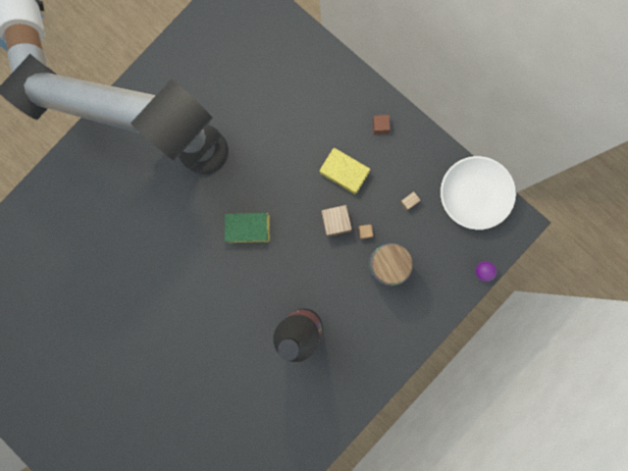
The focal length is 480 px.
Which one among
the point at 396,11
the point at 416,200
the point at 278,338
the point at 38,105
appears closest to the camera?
the point at 278,338

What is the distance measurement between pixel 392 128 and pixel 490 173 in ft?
0.725

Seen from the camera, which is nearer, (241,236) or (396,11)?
(241,236)

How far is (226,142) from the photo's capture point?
1.007 m

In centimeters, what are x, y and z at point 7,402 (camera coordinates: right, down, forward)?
(-64.4, 35.1, 100.4)

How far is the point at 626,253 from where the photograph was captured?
170.1 cm

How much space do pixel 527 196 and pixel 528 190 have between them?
0.072ft

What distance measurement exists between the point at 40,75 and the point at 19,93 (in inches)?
1.99

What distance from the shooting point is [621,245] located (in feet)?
5.592

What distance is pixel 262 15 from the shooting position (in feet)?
3.424

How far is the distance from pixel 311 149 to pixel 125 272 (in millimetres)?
473

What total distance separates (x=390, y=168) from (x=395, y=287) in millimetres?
247

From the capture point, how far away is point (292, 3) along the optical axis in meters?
1.042

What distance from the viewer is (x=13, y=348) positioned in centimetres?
101.3

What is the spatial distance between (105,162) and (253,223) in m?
0.360

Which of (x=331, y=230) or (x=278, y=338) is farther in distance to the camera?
(x=331, y=230)

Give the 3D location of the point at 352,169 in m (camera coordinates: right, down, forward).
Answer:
(0.078, -0.134, 0.968)

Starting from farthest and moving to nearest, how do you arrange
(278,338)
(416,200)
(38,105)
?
1. (416,200)
2. (38,105)
3. (278,338)

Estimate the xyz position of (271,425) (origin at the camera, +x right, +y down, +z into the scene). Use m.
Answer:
(-0.087, 0.386, 0.971)

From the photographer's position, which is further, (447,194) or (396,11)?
(396,11)

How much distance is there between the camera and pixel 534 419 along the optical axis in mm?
991

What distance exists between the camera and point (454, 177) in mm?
977

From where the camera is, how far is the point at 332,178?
97.0cm
